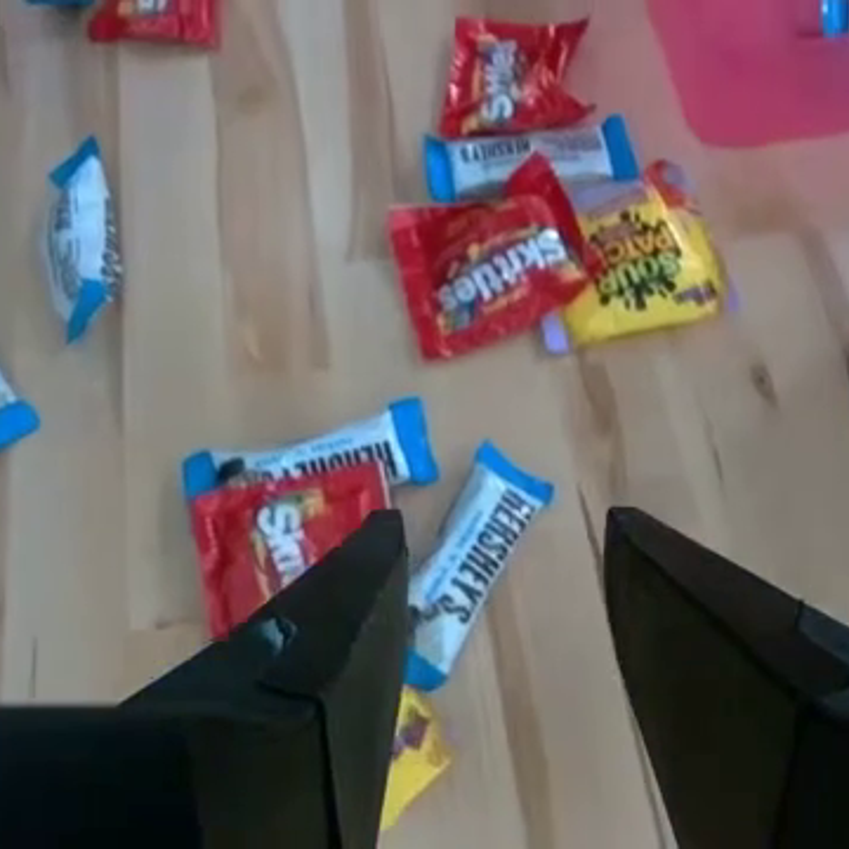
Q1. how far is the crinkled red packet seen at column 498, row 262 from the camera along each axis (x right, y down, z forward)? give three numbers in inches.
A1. (0.8, -2.5, 12.2)

